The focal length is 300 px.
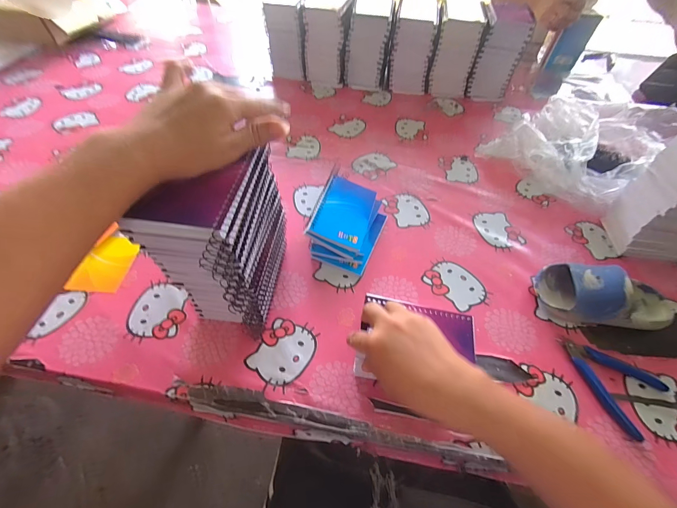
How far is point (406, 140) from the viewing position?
0.66m

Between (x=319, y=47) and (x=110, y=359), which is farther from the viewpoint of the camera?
(x=319, y=47)

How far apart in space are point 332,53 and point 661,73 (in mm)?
909

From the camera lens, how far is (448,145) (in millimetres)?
659

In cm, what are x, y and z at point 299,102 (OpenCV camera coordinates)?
(-9.6, -37.0, 73.5)

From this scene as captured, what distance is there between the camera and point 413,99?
0.76 m

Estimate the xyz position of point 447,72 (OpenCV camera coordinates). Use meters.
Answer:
(0.263, -0.439, 0.729)

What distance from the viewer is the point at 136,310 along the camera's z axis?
405 mm

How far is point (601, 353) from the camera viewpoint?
395 mm

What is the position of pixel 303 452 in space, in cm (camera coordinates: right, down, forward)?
(-5.3, 30.4, 46.2)

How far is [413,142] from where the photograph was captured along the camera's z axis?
0.66m

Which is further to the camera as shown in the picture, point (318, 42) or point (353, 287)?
point (318, 42)

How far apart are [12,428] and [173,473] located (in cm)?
62.8

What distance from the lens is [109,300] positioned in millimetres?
415

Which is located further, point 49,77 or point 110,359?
point 49,77

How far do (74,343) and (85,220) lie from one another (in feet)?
0.88

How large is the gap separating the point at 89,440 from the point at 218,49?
52.90 inches

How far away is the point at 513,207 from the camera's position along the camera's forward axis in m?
0.55

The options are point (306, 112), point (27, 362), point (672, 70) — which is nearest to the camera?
point (27, 362)

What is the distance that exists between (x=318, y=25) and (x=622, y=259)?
76.0 cm

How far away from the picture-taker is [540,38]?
0.90 metres

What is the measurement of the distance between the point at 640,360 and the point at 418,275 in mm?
296

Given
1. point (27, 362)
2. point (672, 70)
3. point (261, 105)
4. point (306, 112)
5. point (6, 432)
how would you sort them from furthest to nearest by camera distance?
point (6, 432) > point (672, 70) > point (306, 112) > point (27, 362) > point (261, 105)
